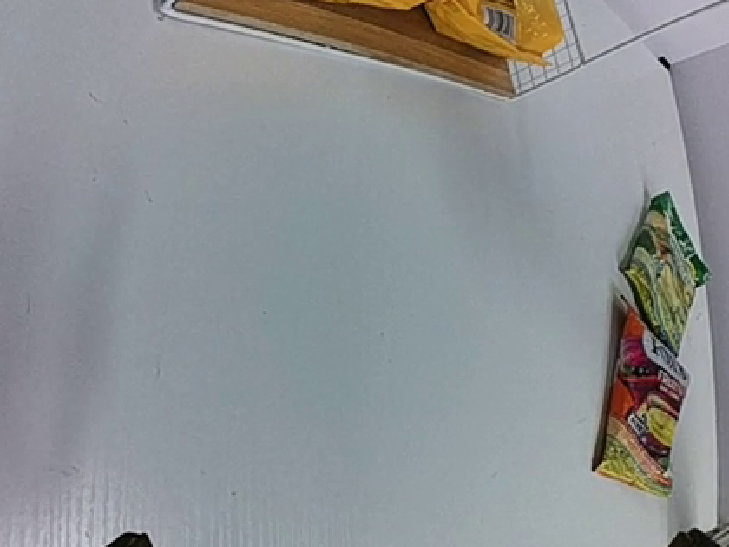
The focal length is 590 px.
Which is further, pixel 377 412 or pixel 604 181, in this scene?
pixel 604 181

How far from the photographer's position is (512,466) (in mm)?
385

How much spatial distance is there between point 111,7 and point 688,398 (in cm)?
68.9

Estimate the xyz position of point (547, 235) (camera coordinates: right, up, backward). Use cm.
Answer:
(15.0, 3.1, -46.8)

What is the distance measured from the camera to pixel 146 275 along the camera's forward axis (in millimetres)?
251

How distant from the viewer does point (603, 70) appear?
634 mm

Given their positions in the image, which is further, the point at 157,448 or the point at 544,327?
the point at 544,327

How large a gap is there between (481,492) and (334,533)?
0.392 ft

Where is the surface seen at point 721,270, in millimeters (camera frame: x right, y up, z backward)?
(522, 5, -759)

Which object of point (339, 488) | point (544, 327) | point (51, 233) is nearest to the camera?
point (51, 233)

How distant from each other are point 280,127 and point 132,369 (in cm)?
15.1

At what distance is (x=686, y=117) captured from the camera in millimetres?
843

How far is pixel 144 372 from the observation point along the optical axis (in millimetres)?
241

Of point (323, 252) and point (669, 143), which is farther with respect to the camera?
point (669, 143)

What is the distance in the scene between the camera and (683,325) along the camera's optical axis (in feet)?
1.945

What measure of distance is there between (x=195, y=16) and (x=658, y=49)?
32.61 inches

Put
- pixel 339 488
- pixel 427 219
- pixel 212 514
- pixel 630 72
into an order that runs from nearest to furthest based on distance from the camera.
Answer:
pixel 212 514 → pixel 339 488 → pixel 427 219 → pixel 630 72

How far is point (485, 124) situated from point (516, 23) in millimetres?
84

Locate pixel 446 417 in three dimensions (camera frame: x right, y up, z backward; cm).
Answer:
(5.0, -8.8, -35.3)

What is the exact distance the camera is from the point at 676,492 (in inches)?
22.05

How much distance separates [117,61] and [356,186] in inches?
5.99

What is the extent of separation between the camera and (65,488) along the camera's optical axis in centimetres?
20.7

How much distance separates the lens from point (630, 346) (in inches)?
19.54
